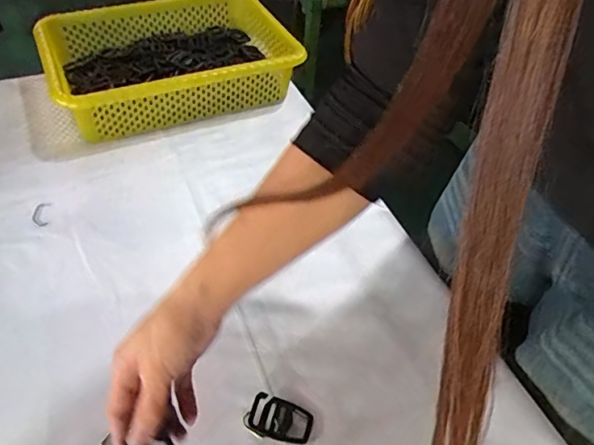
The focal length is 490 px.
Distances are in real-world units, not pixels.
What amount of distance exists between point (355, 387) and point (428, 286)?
5.59 inches

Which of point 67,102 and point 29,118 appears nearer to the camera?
point 67,102

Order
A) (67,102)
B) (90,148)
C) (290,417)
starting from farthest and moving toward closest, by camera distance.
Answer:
(90,148) → (67,102) → (290,417)

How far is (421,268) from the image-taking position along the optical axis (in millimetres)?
561

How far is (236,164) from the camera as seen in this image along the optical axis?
2.169 feet

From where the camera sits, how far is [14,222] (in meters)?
0.564

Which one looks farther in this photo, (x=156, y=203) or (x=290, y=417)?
(x=156, y=203)

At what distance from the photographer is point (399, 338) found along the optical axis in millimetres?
496

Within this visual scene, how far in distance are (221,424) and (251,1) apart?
0.685 m

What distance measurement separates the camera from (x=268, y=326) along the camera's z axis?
1.635 feet

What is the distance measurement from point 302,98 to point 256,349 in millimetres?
484

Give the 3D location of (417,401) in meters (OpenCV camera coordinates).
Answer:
(0.108, 0.162, 0.445)

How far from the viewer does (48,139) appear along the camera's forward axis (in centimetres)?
68.3

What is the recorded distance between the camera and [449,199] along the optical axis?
553mm

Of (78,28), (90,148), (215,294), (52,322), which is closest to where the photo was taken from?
(215,294)

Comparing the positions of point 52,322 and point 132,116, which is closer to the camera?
point 52,322

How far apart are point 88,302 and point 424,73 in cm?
42.8

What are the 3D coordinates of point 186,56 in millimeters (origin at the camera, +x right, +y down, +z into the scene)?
(-174, -260, 766)

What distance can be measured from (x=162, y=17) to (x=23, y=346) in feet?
1.884

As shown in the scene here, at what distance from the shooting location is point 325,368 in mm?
479

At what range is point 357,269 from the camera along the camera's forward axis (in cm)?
56.1

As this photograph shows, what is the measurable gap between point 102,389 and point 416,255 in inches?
14.34

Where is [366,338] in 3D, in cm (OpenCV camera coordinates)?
(7.0, 11.8, 50.0)
